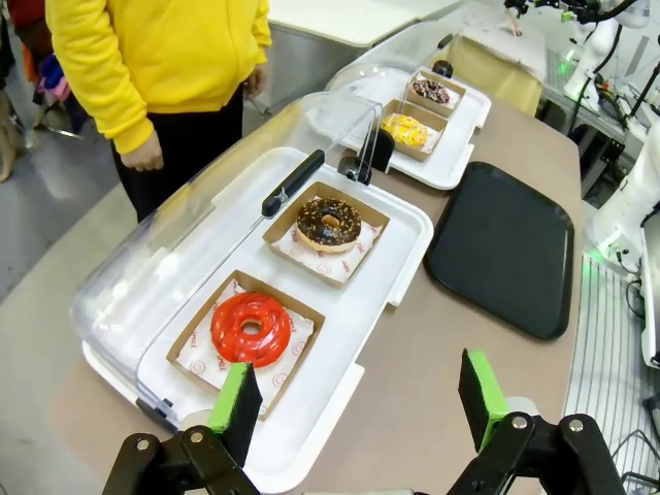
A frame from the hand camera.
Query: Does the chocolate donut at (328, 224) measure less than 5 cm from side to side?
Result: no
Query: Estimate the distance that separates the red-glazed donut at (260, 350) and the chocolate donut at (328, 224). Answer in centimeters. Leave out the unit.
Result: 21.2
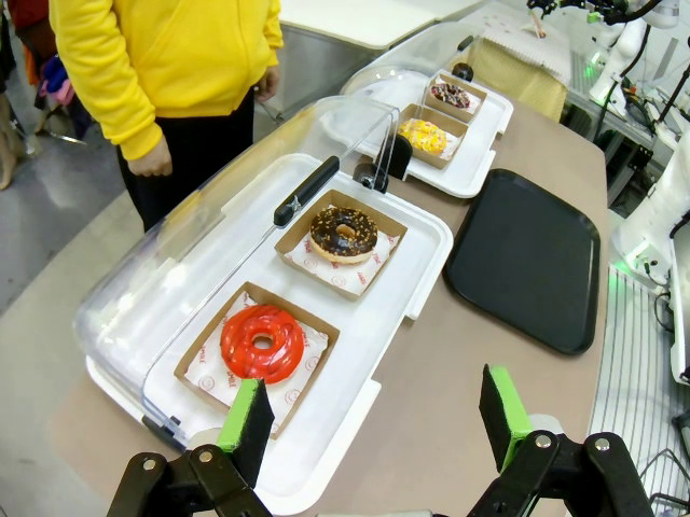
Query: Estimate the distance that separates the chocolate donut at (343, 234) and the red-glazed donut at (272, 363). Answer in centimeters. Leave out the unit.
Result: 20.8
